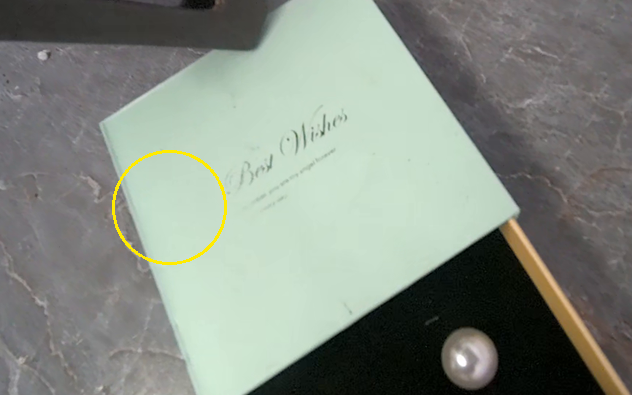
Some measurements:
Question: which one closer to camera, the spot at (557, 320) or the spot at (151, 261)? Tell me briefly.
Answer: The spot at (557, 320), it seems.

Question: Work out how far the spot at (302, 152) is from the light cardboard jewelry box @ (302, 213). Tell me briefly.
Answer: About 16 millimeters.

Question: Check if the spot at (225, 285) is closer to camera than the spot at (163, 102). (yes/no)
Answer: Yes.

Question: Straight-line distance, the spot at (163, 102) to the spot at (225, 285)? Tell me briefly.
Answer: 59 millimeters

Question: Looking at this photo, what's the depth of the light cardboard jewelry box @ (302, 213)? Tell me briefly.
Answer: Approximately 132 millimeters.

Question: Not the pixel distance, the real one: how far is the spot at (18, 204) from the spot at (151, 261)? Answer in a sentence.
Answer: I get 97 millimeters.

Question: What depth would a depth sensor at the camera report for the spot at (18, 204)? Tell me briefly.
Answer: Approximately 206 millimeters.

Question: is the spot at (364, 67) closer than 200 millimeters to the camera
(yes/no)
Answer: Yes.

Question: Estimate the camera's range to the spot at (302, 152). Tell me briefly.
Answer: 137 millimeters from the camera.

